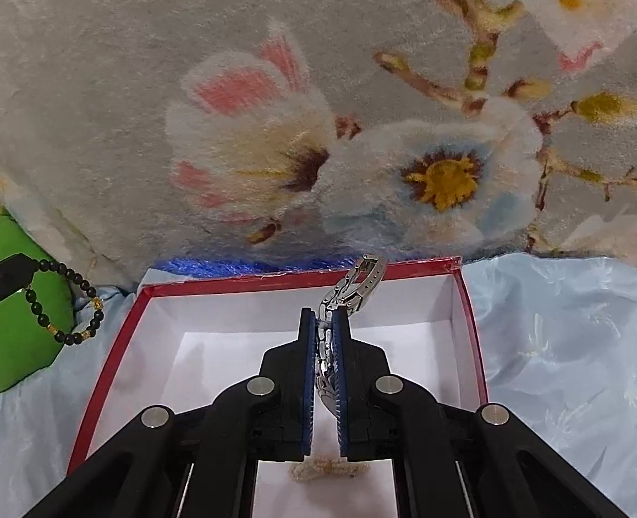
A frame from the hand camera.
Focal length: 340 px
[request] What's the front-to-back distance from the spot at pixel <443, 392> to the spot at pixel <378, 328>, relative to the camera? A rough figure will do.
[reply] 65 millimeters.
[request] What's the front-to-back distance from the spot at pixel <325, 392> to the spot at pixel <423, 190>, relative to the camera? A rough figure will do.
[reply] 165 millimeters.
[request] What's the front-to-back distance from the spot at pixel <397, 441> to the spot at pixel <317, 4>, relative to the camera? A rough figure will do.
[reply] 107 millimeters.
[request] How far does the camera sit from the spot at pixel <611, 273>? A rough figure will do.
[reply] I'd estimate 285 millimeters.
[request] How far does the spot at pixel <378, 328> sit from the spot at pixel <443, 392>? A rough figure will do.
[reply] That's roughly 95 millimeters.
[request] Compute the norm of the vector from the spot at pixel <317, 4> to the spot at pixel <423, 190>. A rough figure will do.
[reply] It comes to 177 millimeters.
